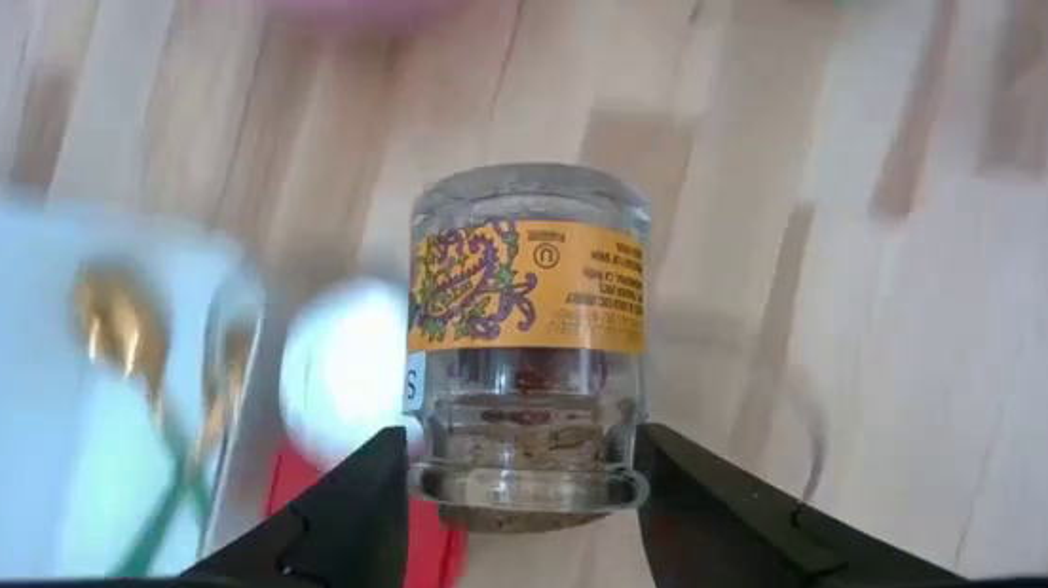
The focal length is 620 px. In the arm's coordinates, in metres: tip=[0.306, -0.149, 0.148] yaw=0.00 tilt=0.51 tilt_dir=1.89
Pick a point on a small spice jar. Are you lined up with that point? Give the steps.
Small spice jar: at (526, 338)
Going straight down, the gripper lands at: (529, 454)
Gap right in the image ≈ 0.003 m
Gap up in the image ≈ 0.017 m
Image right, in the arm's axes = (cos(yaw), sin(yaw)) = (cos(0.00), sin(0.00)) = (1.000, 0.000)
Image up, in the arm's axes = (-sin(yaw), cos(yaw)) = (0.000, 1.000)
Move = gap right × image right + gap up × image up = 0.003 × (1.000, 0.000) + 0.017 × (0.000, 1.000) = (0.003, 0.017) m
Goal = tip + move = (0.306, -0.149) + (0.003, 0.017) = (0.309, -0.132) m
Length of the move = √(0.003² + 0.017²) = 0.017 m
Lined up (within 0.02 m)? 0.017 < 0.02, so yes
